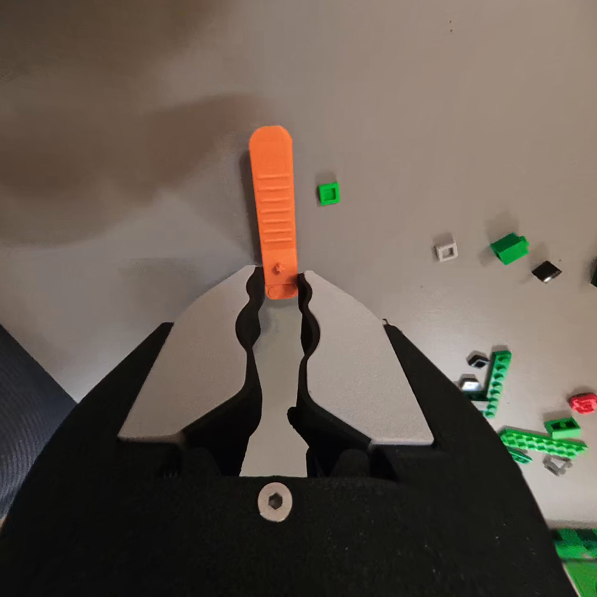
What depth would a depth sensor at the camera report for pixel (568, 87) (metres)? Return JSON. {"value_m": 0.106}
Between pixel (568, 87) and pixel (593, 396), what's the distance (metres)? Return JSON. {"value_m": 0.186}
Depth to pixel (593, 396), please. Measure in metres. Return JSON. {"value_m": 0.201}
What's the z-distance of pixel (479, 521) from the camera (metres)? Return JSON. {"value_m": 0.053}
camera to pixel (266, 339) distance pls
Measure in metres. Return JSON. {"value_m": 0.180}
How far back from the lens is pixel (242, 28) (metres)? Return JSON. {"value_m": 0.095}
